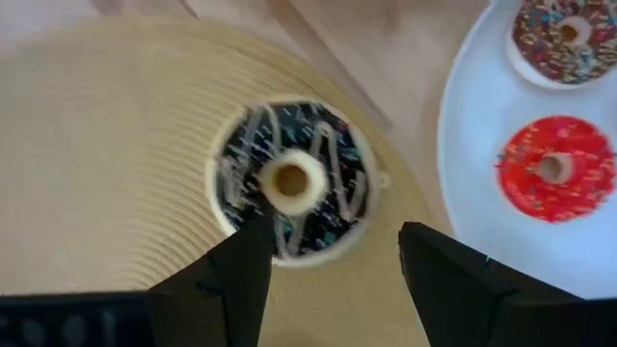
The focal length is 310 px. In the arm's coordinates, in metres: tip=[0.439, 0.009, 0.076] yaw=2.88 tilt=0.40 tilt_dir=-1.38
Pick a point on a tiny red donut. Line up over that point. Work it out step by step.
Tiny red donut: at (553, 169)
Going straight down, the gripper lands at: (347, 218)
Gap right in the image: about 0.093 m
Gap up in the image: about 0.023 m
Image right, in the arm's axes = (cos(yaw), sin(yaw)) = (cos(2.88), sin(2.88)) = (-0.966, 0.259)
Image up, in the arm's axes = (-sin(yaw), cos(yaw)) = (-0.259, -0.966)
Move = gap right * image right + gap up * image up = 0.093 * (-0.966, 0.259) + 0.023 * (-0.259, -0.966) = (-0.096, 0.002) m
Goal = tip + move = (0.439, 0.009) + (-0.096, 0.002) = (0.343, 0.011) m
Length of the move = sqrt((-0.096)^2 + 0.002^2) = 0.096 m
Already lined up (within 0.02 m)? 0.096 >= 0.02, so no
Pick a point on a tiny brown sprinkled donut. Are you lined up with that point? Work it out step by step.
Tiny brown sprinkled donut: at (566, 36)
Going straight down, the gripper lands at: (347, 218)
Gap right in the image: about 0.097 m
Gap up in the image: about 0.082 m
Image right, in the arm's axes = (cos(yaw), sin(yaw)) = (cos(2.88), sin(2.88)) = (-0.966, 0.259)
Image up, in the arm's axes = (-sin(yaw), cos(yaw)) = (-0.259, -0.966)
Move = gap right * image right + gap up * image up = 0.097 * (-0.966, 0.259) + 0.082 * (-0.259, -0.966) = (-0.115, -0.054) m
Goal = tip + move = (0.439, 0.009) + (-0.115, -0.054) = (0.324, -0.045) m
Length of the move = sqrt((-0.115)^2 + (-0.054)^2) = 0.127 m
Lined up (within 0.02 m)? 0.127 >= 0.02, so no
